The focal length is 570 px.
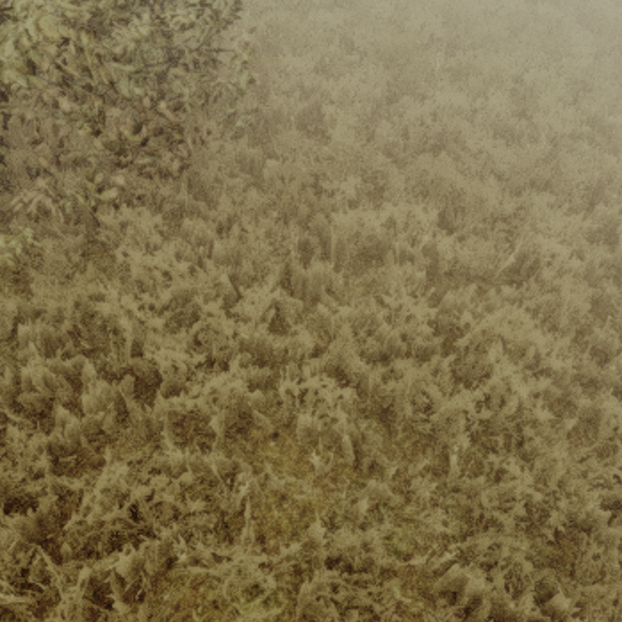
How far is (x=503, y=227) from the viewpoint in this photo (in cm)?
573

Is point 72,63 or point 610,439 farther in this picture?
point 610,439

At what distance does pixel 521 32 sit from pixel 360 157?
16.3ft

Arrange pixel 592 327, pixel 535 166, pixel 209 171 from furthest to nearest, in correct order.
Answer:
pixel 535 166
pixel 209 171
pixel 592 327

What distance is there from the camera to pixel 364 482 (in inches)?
164

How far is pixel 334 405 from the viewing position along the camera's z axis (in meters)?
4.43

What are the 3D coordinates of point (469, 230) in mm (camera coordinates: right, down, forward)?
(1590, -798, 5657)

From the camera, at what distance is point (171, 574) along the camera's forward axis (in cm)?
363

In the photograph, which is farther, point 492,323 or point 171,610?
point 492,323

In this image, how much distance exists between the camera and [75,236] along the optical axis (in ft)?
17.7

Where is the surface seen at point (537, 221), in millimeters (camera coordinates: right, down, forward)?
(2273, -890, 5657)

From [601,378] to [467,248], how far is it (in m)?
1.73

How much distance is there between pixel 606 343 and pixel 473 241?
5.15 ft

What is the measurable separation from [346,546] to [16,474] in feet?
6.87

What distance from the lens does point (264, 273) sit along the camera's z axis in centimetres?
516

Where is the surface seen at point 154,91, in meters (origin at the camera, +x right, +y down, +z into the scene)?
(-1.43, -2.01, 5.32)

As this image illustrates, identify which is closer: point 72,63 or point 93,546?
point 93,546

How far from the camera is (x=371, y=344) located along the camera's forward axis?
4.77 metres

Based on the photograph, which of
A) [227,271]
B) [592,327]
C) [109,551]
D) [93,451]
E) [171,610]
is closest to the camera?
[171,610]

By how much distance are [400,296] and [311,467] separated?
1799 mm

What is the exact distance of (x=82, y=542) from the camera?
3.66m

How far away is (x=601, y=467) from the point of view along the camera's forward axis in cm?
410

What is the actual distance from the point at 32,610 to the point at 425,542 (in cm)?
249
